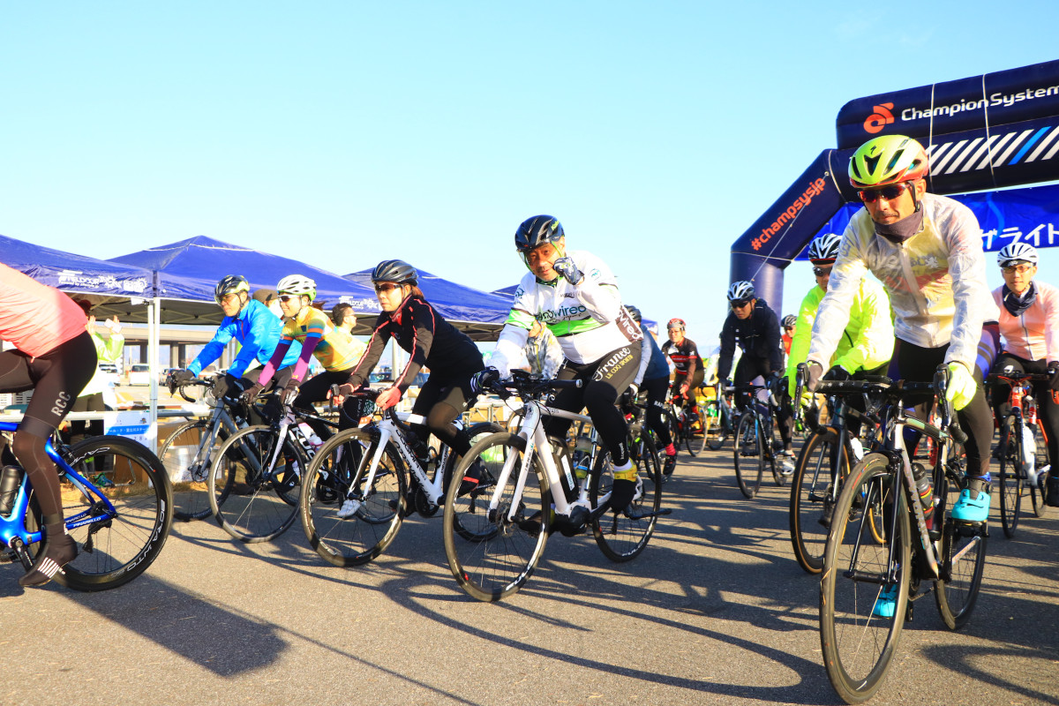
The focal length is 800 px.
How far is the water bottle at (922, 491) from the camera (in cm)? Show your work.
Edge pixels: (915, 461), (931, 528)
Physical size ≈ 28.0 cm
Apparent size = √((931 − 915)² + (528 − 461)²) = 69 px
Depth = focal length × physical size ÷ apparent size = 800 × 28.0 ÷ 69 = 324.6 cm
